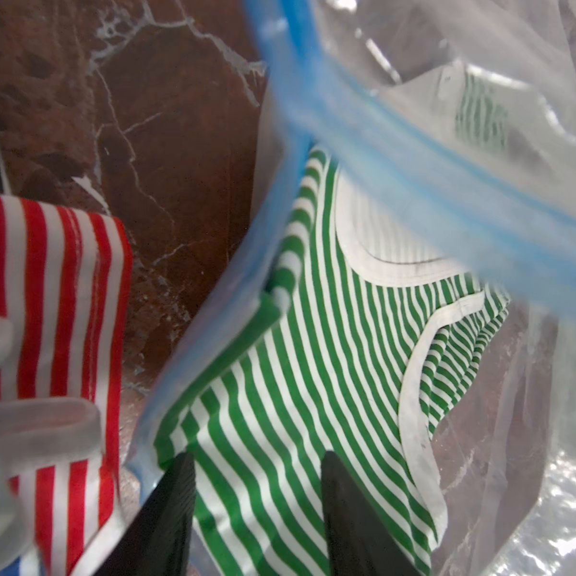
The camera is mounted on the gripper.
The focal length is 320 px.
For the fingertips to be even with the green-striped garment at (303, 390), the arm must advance 2.2 in.
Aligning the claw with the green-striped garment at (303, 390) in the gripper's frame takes 0.9 in to the right and 1.0 in down.
